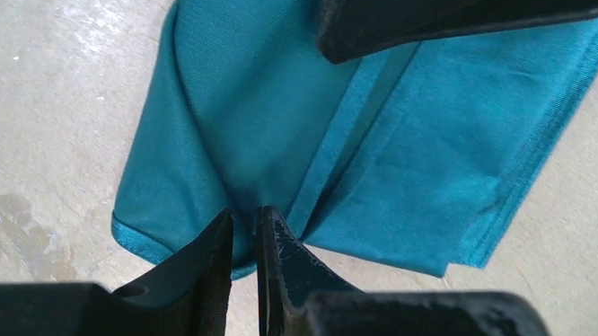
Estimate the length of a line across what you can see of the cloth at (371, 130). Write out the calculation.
Actual span ≈ 16.3 cm
Opposite edges: (154, 72), (535, 174)
Span in the image = √((535 − 154)² + (174 − 72)²) = 394 px
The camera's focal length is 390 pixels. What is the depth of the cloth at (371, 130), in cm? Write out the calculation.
Depth = focal length × actual span / span in the image = 390 × 16.3 / 394 = 16.1 cm
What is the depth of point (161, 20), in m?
0.146
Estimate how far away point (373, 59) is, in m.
0.144
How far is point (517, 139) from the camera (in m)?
0.154
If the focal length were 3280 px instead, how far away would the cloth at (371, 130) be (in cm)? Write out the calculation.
Depth = focal length × actual span / span in the image = 3280 × 16.3 / 394 = 135.7 cm
